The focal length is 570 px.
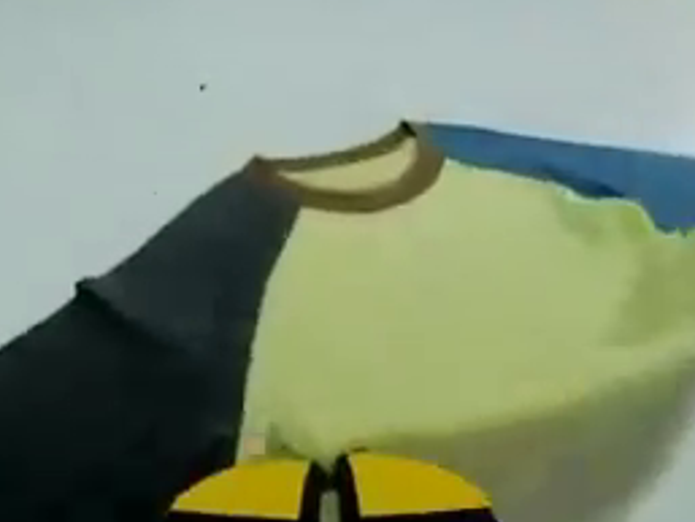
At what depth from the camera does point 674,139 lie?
48.3 centimetres

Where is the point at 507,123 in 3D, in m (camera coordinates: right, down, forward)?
(0.131, -0.111, 0.448)

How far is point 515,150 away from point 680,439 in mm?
243

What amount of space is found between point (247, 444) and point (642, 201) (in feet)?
1.08

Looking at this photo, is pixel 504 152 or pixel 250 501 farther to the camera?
pixel 504 152

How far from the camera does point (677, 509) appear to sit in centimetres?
21.5

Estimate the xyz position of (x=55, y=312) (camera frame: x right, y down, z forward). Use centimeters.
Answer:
(-13.8, 2.7, 24.7)

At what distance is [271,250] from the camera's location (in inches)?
11.75

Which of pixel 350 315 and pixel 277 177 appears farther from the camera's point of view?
pixel 277 177

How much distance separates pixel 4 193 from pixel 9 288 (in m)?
0.08

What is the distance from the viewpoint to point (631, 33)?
73.0 centimetres

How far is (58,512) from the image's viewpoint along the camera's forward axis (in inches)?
7.09

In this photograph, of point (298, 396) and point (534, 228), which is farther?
point (534, 228)

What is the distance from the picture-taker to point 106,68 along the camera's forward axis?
1.399 ft

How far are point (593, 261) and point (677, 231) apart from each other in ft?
0.32

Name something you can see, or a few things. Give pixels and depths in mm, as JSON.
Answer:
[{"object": "round white table", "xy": [6, 128], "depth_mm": 347}]

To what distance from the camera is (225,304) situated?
26.7 centimetres

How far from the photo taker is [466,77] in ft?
1.65
